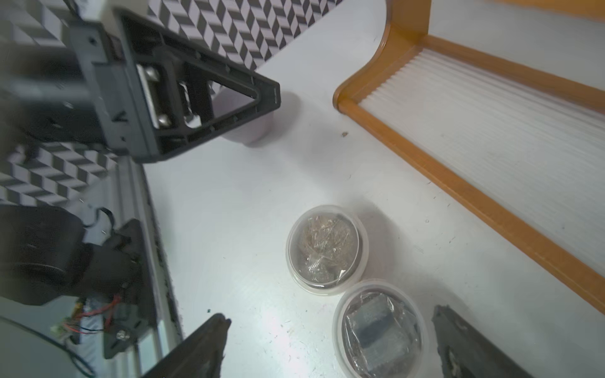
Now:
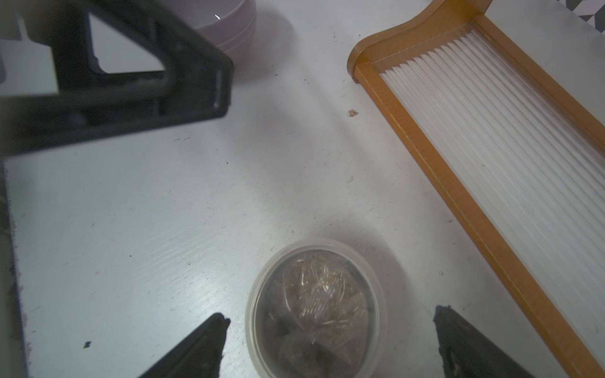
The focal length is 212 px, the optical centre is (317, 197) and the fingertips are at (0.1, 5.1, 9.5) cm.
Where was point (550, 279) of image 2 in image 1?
[520, 202]
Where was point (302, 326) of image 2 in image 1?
[316, 251]
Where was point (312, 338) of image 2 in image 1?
[321, 255]
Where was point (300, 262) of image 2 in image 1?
[311, 219]
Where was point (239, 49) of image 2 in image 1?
[267, 121]
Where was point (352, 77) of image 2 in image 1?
[339, 112]
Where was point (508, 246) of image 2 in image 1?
[470, 185]
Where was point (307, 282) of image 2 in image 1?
[315, 228]
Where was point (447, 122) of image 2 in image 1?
[414, 117]
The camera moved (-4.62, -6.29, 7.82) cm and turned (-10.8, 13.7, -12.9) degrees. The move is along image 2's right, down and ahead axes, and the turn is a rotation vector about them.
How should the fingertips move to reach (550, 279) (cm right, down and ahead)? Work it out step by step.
Same point in image 1: (520, 202)
Lens distortion: small
Without the rotation = (520, 202) rotated by (10.8, -13.7, 12.9) degrees = (438, 197)
Parallax in x = 438 - 550 = -112 px
Pixels from centre = 438 - 317 = 121 px
Depth = (focal length * move right - pixels from centre * move ahead) / parallax = (212 * (-4.62) - 121 * 7.82) / (-112) = (-979.44 - 946.22) / (-112) = -1925.66 / (-112) = 17.2 cm
Right of the camera ~ 19.0 cm
Down from the camera ~ 6.1 cm
Offset = (right, down, depth) - fingertips = (19.0, 6.1, 17.2) - (0.1, 5.1, 9.5) = (18.9, 1.0, 7.7) cm
Would the fingertips close on that exact spot? no
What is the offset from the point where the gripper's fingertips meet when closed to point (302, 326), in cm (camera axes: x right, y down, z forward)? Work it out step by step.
Same point in image 1: (316, 251)
Lens distortion: small
Without the rotation = (316, 251) rotated by (10.8, -13.7, 12.9) degrees = (258, 204)
Parallax in y = 204 - 326 = -122 px
Pixels from centre = 204 - 197 = 7 px
Depth = (focal length * move down - pixels from centre * move ahead) / parallax = (212 * (-6.29) - 7 * 7.82) / (-122) = (-1333.48 - 54.74) / (-122) = -1388.22 / (-122) = 11.4 cm
Right of the camera ~ -0.8 cm
Down from the camera ~ 6.5 cm
Offset = (right, down, depth) - fingertips = (-0.8, 6.5, 11.4) - (0.1, 5.1, 9.5) = (-0.9, 1.4, 1.9) cm
Would the fingertips close on that exact spot? no
